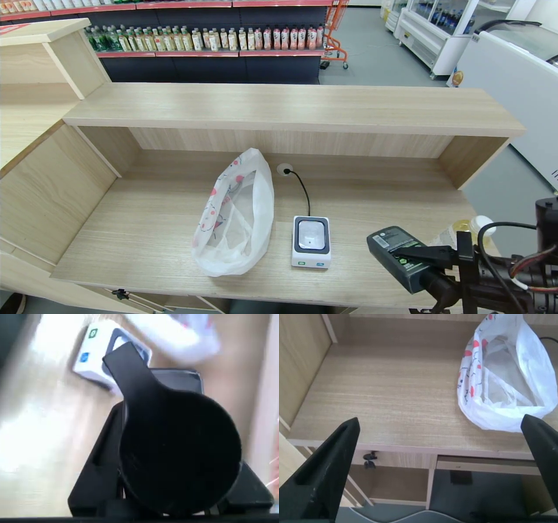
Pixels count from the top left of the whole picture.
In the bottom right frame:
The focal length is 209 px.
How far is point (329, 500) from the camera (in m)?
0.088
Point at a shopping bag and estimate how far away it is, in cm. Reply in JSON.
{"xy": [503, 377], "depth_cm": 51.9}
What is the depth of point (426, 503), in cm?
97.4
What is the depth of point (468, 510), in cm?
104.3
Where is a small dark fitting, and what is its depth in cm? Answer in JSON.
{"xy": [368, 459], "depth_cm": 47.3}
